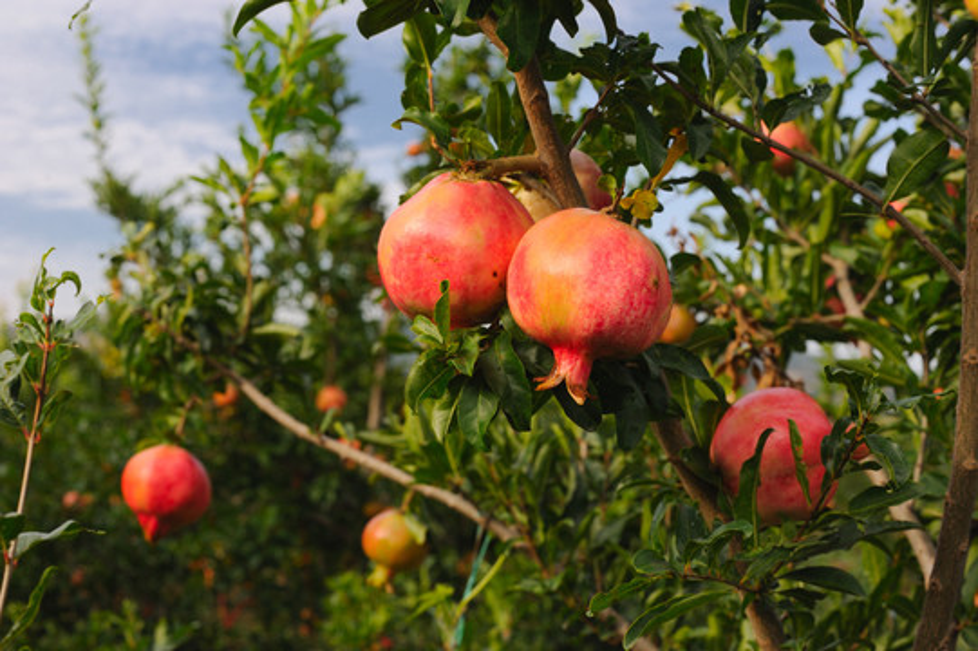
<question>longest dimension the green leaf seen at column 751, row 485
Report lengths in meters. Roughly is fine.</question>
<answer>about 0.06 m</answer>
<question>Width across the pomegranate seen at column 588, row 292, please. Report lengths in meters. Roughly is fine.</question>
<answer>about 0.08 m</answer>
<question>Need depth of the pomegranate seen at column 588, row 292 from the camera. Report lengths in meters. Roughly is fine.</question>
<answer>about 0.62 m</answer>
